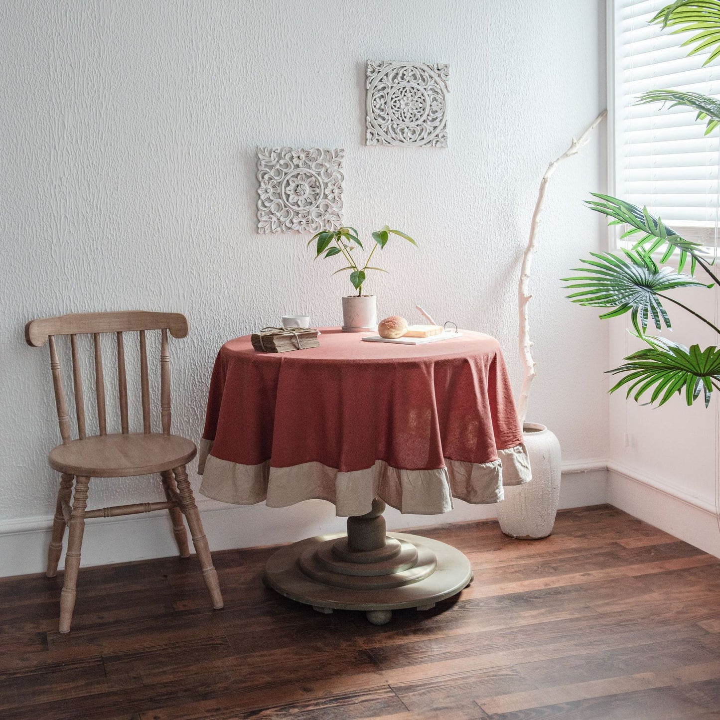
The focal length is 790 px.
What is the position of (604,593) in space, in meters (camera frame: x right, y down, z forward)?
(0.76, 0.72, 2.44)

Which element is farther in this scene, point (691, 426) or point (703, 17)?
point (691, 426)

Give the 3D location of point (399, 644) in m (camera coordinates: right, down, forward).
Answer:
(0.11, 0.78, 2.17)

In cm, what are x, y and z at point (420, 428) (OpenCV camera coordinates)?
(16, 18, 214)

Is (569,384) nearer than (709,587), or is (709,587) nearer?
(709,587)

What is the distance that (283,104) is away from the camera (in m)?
2.79

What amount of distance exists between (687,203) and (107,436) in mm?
2159

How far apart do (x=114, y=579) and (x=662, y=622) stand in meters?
1.72

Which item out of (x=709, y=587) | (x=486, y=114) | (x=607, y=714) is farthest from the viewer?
(x=486, y=114)

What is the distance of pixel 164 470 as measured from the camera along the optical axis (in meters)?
2.29

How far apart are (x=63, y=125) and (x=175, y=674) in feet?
5.71

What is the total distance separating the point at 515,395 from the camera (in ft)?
10.5

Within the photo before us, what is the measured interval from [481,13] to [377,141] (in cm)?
65

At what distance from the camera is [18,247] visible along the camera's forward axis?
258 cm

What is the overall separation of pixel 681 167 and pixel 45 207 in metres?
2.21

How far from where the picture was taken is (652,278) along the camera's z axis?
2160 millimetres

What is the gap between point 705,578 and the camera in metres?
2.54

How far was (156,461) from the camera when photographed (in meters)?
2.28

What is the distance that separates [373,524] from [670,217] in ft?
5.11

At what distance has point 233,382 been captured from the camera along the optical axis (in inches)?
89.5

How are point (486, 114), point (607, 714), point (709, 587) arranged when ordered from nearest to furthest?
point (607, 714)
point (709, 587)
point (486, 114)

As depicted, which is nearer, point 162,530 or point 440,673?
point 440,673

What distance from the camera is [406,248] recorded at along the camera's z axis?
117 inches
